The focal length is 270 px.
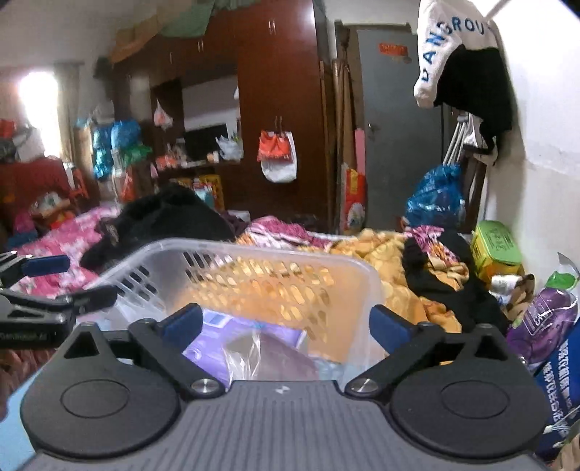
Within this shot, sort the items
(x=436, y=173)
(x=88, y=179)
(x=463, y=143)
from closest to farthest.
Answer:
1. (x=463, y=143)
2. (x=436, y=173)
3. (x=88, y=179)

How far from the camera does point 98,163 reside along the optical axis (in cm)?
255.0

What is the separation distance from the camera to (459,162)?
4.378 feet

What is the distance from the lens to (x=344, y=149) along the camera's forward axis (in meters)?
2.411

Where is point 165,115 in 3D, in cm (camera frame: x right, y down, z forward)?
(-141.6, -150.9, 267.8)

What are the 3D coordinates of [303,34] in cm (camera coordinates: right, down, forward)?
(14.4, -179.9, 180.9)

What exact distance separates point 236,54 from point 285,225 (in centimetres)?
189.3

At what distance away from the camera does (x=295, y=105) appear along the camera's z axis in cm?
211.8

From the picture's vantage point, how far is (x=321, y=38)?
193.8 cm

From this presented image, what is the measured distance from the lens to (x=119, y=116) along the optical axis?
9.011ft

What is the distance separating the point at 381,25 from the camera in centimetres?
192.6

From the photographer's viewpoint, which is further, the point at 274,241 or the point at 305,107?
the point at 305,107

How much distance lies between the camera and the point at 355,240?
3.821ft

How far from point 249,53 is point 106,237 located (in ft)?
6.573

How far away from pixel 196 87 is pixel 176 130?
0.605 metres

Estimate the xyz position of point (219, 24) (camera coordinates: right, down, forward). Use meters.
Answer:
(-0.650, -2.142, 1.937)

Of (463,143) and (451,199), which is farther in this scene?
(451,199)

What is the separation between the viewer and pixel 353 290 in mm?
269

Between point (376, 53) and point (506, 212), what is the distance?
1.920 meters

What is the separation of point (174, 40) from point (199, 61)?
502 mm

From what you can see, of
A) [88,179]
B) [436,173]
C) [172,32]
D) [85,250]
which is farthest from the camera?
[88,179]

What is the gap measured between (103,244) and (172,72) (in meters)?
2.246

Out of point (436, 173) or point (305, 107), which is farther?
point (305, 107)
